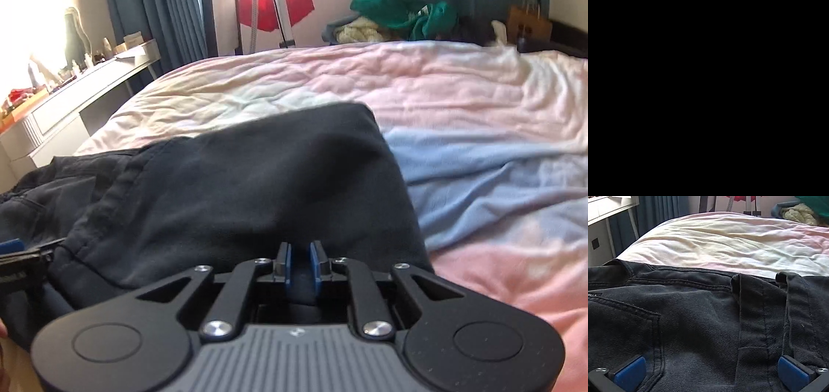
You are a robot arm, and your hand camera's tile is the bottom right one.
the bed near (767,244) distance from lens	48 centimeters
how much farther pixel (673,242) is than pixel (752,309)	26 centimeters
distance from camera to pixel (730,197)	117 centimeters
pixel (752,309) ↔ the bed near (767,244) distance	31 centimeters
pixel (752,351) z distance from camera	17 centimeters
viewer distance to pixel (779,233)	52 centimeters
